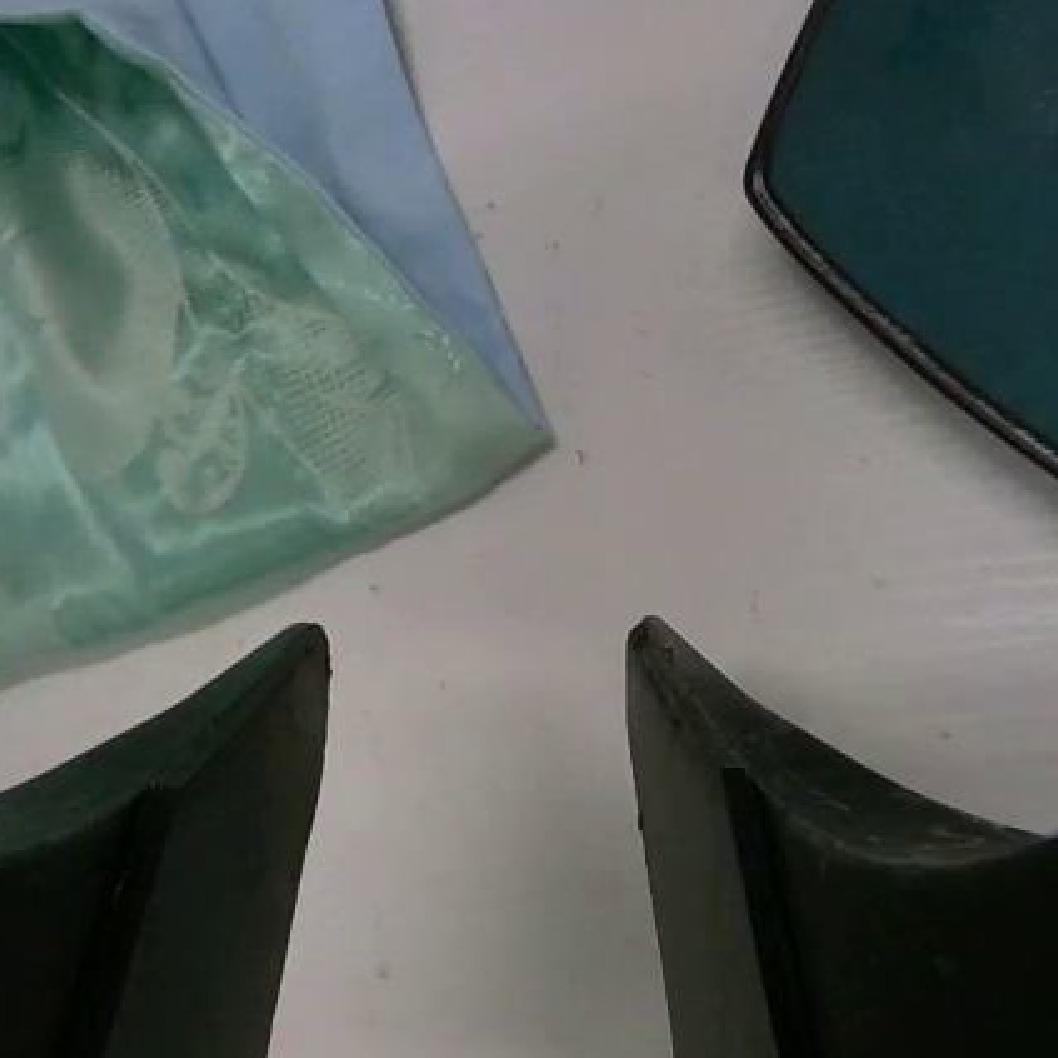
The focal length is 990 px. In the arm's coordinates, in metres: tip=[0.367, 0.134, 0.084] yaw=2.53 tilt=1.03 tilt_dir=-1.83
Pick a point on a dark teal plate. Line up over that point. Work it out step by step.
Dark teal plate: pixel (1056, 211)
Spot straight below the gripper: (622, 626)
Error right in the image ≈ 0.079 m
Error up in the image ≈ 0.067 m
Image right, in the arm's axes = (cos(yaw), sin(yaw)) = (cos(2.53), sin(2.53)) = (-0.819, 0.574)
Image up, in the arm's axes = (-sin(yaw), cos(yaw)) = (-0.574, -0.819)
Move = error right * image right + error up * image up = 0.079 * (-0.819, 0.574) + 0.067 * (-0.574, -0.819) = (-0.103, -0.010) m
Goal = tip + move = (0.367, 0.134) + (-0.103, -0.010) = (0.264, 0.124) m
Length of the move = sqrt((-0.103)^2 + (-0.010)^2) = 0.103 m
Lined up already (within 0.02 m)? 0.103 >= 0.02, so no
